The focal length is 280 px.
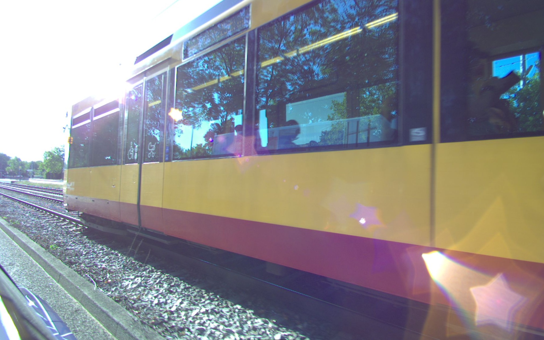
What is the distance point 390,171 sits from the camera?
202 cm

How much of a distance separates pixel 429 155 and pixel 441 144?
95 millimetres

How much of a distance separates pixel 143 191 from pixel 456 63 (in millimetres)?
4256

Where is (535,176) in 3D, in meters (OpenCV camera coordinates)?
(1.42, 0.04, 1.50)

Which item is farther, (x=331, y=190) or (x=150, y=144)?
(x=150, y=144)

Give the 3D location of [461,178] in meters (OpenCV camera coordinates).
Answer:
(1.17, 0.06, 1.71)

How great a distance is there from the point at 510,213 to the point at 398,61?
1156mm

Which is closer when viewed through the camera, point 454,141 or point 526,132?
point 526,132

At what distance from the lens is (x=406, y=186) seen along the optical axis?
1.92 metres

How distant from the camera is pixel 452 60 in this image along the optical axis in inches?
68.7

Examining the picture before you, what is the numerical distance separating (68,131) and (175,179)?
21.3 ft

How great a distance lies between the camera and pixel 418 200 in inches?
73.5

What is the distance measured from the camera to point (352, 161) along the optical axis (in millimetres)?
2202

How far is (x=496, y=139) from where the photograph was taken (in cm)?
163

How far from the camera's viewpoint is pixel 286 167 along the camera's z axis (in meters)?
2.66

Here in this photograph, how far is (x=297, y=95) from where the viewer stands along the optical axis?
2.68 metres

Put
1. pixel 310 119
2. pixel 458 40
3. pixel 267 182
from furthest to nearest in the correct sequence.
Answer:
1. pixel 267 182
2. pixel 310 119
3. pixel 458 40

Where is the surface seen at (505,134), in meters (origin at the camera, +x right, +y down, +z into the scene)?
(1.34, -0.19, 1.59)

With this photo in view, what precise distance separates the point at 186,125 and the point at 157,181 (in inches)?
35.6

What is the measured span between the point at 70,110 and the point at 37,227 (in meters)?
3.18

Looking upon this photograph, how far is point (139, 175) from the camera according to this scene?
4.52 meters

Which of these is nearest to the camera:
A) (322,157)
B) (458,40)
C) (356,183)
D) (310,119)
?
(458,40)

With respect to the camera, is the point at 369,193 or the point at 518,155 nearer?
the point at 518,155
